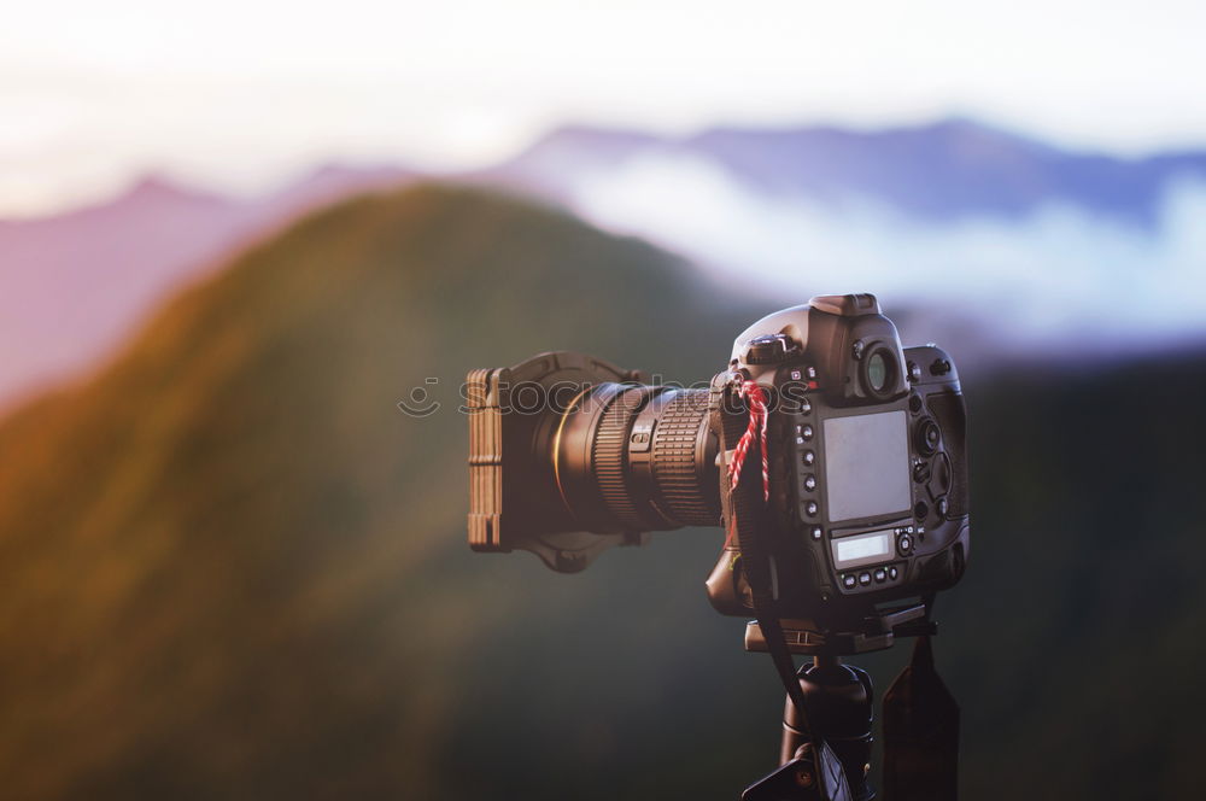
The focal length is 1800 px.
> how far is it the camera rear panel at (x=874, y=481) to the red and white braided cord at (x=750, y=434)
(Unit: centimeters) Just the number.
7.6
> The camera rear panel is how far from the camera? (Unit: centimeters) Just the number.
93.9
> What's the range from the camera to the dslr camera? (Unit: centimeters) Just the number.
91.3
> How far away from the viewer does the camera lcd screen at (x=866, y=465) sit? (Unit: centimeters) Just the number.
93.6
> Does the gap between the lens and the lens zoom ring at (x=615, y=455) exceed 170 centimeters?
Nope.
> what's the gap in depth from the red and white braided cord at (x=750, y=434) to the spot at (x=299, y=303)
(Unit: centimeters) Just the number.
51.4
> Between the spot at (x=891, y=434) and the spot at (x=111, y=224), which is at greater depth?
spot at (x=111, y=224)
